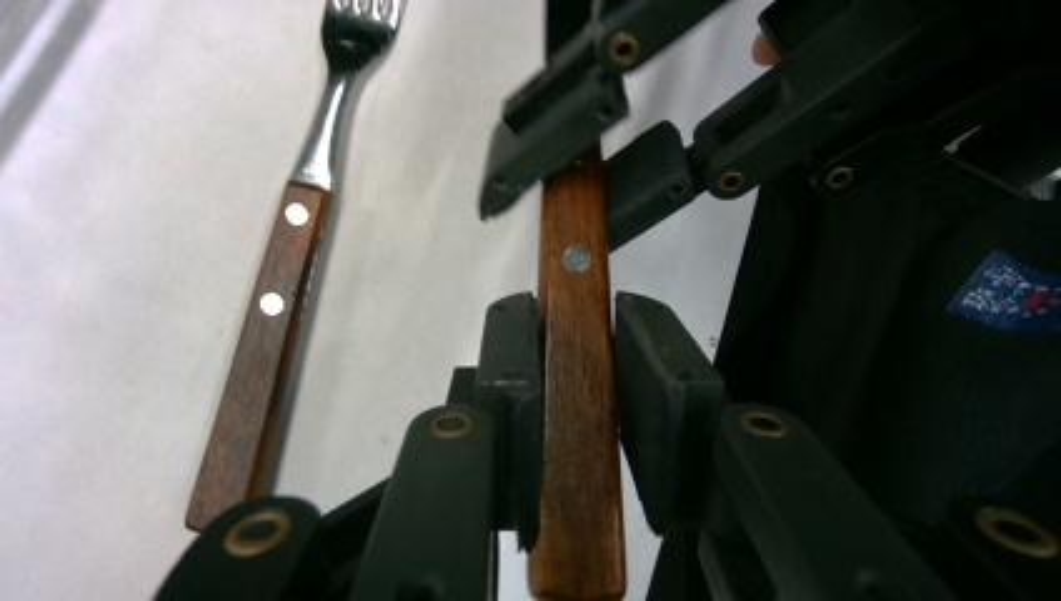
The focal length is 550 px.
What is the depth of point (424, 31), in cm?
18.3
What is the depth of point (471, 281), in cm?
16.9
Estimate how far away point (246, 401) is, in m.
0.14
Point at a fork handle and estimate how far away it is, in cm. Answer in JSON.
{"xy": [236, 469], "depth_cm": 14.1}
